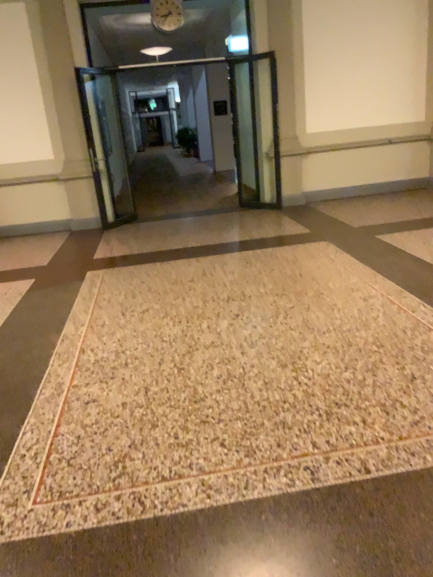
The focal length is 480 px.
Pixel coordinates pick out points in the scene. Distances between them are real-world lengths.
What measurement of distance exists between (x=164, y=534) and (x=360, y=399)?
122cm

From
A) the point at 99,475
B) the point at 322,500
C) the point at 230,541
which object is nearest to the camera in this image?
the point at 230,541

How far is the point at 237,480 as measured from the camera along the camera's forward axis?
6.62 ft

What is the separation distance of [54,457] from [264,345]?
148cm

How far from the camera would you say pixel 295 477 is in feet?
6.56

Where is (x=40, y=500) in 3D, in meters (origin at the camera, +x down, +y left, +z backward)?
(0.91, 0.73, -2.01)

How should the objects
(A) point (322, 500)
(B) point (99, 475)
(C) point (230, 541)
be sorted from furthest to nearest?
1. (B) point (99, 475)
2. (A) point (322, 500)
3. (C) point (230, 541)

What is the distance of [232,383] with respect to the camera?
9.04 ft

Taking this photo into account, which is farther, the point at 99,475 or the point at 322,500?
the point at 99,475

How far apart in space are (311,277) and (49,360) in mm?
2361

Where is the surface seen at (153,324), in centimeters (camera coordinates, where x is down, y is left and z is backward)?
(32, 47, -368)

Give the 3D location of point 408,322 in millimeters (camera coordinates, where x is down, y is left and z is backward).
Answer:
(276, -1325, -3322)

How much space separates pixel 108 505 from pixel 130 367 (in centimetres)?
117

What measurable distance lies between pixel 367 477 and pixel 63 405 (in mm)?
1650

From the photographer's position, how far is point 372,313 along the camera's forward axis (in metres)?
3.52

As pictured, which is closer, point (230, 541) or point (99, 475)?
point (230, 541)

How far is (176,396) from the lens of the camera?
8.79 feet

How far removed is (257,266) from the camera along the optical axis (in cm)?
481

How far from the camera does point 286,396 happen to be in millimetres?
2574

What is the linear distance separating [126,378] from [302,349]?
112 centimetres

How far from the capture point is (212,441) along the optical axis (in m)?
2.28

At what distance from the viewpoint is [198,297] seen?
13.5 feet
